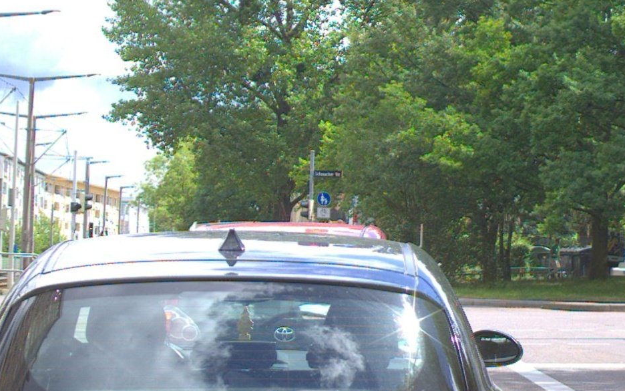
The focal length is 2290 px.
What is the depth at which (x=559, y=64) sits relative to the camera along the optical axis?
64880mm

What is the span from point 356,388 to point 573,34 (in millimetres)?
53011

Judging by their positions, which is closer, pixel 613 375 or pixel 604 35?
pixel 613 375

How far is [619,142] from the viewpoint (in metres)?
58.3

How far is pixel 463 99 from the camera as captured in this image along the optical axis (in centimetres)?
7084

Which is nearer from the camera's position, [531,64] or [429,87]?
[531,64]

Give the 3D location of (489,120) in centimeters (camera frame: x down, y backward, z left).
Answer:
(-212, -6520, -506)

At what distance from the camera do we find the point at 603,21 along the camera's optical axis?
193 ft

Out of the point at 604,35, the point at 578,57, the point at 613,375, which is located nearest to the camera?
the point at 613,375

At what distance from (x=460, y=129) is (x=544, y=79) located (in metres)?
2.79

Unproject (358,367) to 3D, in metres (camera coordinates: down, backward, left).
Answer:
(0.45, -6.07, -0.12)

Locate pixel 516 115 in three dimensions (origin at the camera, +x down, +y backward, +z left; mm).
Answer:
(-2338, -67070, -5979)

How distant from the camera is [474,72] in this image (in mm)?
67734

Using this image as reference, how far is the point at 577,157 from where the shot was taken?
7204 centimetres

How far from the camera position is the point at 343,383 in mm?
6105

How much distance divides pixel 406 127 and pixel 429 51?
2.75 m

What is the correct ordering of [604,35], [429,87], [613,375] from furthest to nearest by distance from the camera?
[429,87]
[604,35]
[613,375]

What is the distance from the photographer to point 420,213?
7288cm

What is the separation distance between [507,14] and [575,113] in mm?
15710

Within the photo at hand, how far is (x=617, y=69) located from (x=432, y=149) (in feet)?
36.9

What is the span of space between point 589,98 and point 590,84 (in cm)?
125

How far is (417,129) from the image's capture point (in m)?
67.8

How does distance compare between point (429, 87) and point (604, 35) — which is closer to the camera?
point (604, 35)
